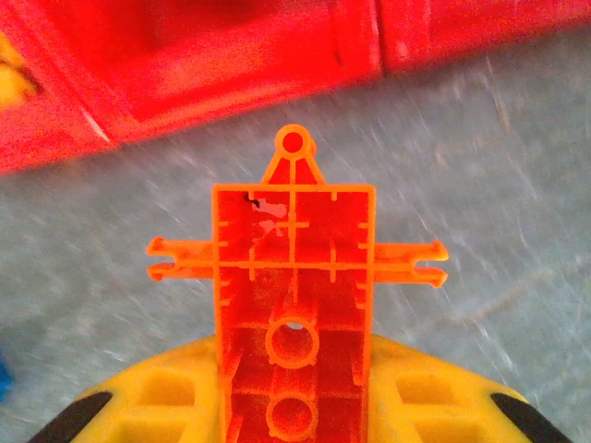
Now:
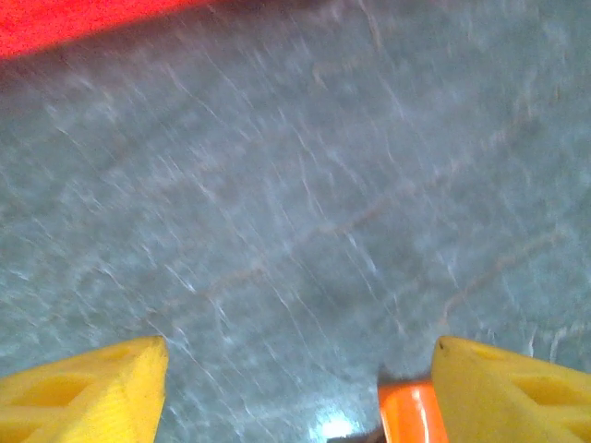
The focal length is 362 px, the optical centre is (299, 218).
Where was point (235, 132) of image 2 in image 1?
hidden
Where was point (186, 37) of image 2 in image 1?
[296, 114]
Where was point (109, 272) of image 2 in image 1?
hidden
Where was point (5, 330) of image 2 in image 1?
hidden
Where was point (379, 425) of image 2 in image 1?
out of view
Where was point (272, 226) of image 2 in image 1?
[392, 314]
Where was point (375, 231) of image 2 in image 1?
[509, 323]
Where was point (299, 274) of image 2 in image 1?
hidden
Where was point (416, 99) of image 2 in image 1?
[550, 182]
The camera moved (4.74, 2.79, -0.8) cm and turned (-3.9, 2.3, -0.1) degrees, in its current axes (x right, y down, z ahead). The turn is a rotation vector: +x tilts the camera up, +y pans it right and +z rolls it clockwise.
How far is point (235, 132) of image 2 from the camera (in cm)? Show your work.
In image 1: hidden, so can't triangulate
Depth by eye ≈ 17.4 cm
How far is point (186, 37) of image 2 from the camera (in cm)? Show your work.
In image 1: (296, 114)
Lens distortion: small
Corrected for the turn = (296, 114) rotated by (3.9, -2.3, 0.1) degrees = (281, 87)
Parallax in x = 281 - 186 = 95 px
Pixels from centre = 281 - 299 = -18 px
Depth = (focal length * move right - pixels from centre * move ahead) / parallax = (362 * 4.74 - (-18) * (-0.8)) / 95 = (1715.88 - 14.4) / 95 = 1701.48 / 95 = 17.9 cm
